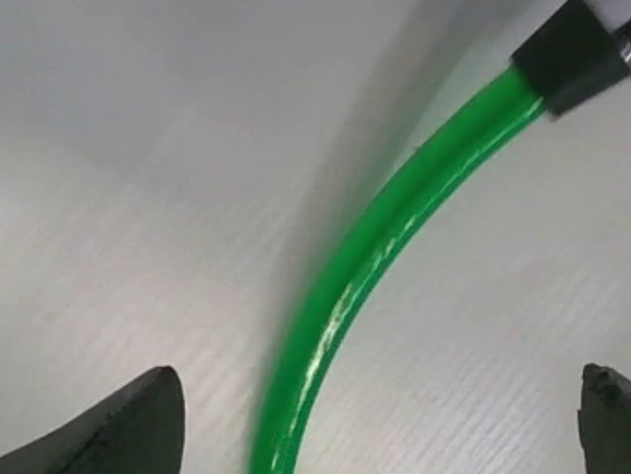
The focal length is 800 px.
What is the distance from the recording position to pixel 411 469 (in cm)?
22.7

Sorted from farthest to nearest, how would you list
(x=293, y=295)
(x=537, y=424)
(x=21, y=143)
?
(x=537, y=424), (x=293, y=295), (x=21, y=143)

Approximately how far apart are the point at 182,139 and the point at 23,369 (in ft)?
0.222

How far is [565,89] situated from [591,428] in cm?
7.1

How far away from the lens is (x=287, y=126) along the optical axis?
0.184m

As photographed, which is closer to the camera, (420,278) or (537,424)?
(420,278)

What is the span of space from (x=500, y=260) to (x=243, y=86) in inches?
3.16

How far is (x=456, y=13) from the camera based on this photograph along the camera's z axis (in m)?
0.181

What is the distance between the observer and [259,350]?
20.4 cm

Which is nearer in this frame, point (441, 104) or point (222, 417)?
point (441, 104)

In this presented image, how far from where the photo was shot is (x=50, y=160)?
0.177 m

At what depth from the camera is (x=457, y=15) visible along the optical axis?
0.181 metres

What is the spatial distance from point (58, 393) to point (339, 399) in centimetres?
7.1

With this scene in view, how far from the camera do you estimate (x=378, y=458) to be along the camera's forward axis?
223mm

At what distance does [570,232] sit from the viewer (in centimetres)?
20.7

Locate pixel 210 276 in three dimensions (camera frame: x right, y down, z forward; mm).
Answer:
(-25, 10, 194)

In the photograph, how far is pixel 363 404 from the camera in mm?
215

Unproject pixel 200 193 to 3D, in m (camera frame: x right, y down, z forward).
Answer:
(-0.026, -0.010, 0.186)

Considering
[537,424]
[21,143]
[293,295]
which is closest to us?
[21,143]

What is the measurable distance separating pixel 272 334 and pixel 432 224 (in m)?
0.049

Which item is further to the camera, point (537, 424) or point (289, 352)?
point (537, 424)

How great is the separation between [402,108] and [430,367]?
0.237 ft

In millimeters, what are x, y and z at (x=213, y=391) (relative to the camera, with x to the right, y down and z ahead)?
(-26, 40, 206)
